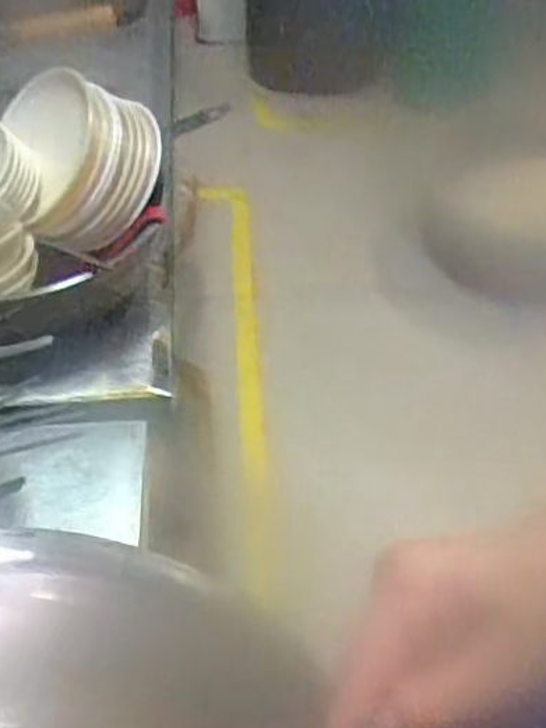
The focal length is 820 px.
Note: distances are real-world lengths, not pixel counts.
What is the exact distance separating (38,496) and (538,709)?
1.413 ft

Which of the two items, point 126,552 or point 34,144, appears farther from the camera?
point 34,144

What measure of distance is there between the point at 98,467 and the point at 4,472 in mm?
77

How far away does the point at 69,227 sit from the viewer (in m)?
0.773

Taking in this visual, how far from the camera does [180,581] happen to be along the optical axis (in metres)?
0.381

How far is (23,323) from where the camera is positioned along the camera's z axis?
25.77 inches

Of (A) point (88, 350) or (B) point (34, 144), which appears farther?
(B) point (34, 144)

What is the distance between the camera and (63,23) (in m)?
1.068

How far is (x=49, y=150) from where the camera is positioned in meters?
0.757

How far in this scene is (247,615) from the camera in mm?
387

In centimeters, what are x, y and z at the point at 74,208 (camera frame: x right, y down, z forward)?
(-18.2, -14.0, 77.2)

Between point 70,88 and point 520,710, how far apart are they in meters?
0.648

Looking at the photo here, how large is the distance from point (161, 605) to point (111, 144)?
0.493 m

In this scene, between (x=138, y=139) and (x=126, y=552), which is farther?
(x=138, y=139)

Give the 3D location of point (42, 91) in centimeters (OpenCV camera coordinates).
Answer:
(-20.2, -23.6, 75.0)

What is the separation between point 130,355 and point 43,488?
14.7cm

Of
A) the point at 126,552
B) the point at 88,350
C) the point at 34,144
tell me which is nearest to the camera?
the point at 126,552

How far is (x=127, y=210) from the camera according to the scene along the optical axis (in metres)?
0.776

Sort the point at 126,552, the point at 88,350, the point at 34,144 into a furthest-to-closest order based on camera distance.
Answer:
the point at 34,144 → the point at 88,350 → the point at 126,552

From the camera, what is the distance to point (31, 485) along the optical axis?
24.24 inches

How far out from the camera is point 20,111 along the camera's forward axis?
0.753m

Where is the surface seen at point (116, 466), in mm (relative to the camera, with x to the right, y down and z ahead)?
(-125, 83, 652)

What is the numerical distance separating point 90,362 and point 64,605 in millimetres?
337
